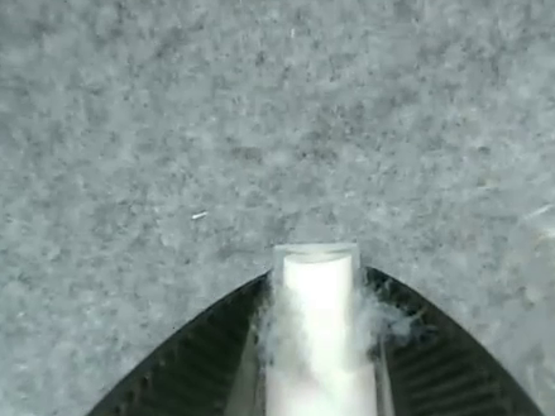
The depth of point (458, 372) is nine centimetres.
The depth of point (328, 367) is eleven centimetres.
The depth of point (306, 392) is eleven centimetres.
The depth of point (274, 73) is twelve centimetres.
